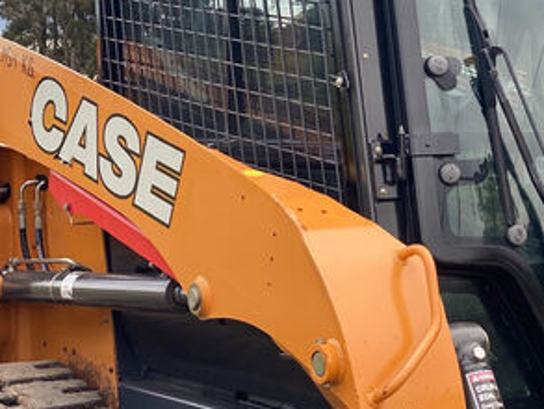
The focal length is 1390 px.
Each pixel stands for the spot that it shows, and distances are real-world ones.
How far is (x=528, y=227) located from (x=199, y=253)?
85 cm

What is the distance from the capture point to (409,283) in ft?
10.1

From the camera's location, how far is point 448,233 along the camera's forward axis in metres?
3.42

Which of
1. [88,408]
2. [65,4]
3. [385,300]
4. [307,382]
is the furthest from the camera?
[65,4]

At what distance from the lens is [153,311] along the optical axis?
153 inches

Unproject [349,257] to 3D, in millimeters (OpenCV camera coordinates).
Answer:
(174, 118, 3088)

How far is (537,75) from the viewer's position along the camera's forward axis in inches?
144

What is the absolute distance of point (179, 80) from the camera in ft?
13.9

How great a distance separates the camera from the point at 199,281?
3.50 metres

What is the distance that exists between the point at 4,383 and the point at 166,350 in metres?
0.59

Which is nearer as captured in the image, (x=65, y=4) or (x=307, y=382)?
(x=307, y=382)

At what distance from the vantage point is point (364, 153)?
3357mm

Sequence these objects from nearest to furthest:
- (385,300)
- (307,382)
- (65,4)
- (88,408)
(385,300) < (307,382) < (88,408) < (65,4)

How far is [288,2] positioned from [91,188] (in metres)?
0.82

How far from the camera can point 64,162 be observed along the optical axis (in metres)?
4.17

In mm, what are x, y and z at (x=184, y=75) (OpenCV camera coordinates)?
(-262, -388, 4195)

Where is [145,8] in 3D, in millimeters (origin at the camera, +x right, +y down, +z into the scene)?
(-396, -616, 4394)

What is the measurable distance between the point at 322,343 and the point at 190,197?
0.68 meters

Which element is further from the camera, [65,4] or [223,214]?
[65,4]

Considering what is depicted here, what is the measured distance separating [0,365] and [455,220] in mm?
1822

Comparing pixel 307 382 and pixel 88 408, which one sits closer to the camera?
pixel 307 382

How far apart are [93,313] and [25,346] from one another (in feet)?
1.61

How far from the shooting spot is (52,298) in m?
4.41
